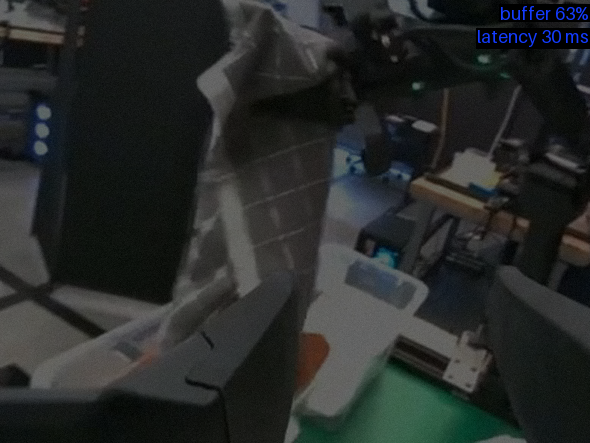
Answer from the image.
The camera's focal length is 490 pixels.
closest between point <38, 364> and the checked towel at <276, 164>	checked towel at <276, 164>
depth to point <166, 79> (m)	1.75
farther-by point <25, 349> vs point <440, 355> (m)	0.93
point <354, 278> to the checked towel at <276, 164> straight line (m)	0.45
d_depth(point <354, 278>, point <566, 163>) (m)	0.24
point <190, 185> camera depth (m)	1.89
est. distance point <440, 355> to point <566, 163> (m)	0.41
